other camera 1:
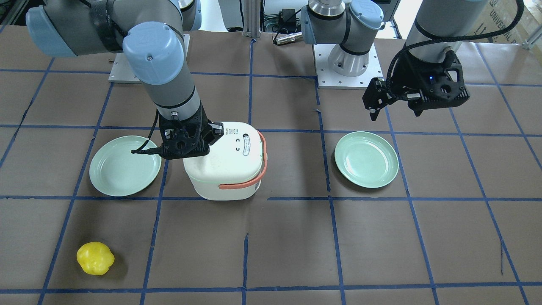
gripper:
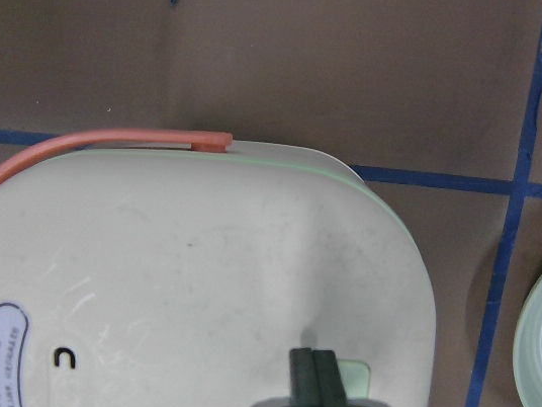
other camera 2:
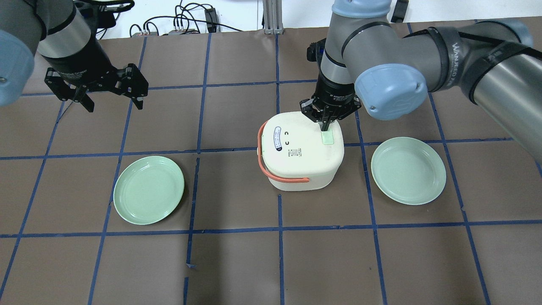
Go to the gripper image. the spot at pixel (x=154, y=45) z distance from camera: 324 millimeters.
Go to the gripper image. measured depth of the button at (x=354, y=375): 157 millimeters.
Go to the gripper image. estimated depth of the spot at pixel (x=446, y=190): 325 millimeters.
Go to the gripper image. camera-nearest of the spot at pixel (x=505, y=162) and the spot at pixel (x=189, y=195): The spot at pixel (x=189, y=195).
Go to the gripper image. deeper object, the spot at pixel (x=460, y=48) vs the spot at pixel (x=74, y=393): The spot at pixel (x=460, y=48).
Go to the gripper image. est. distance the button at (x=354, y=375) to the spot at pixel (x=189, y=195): 82 millimeters.
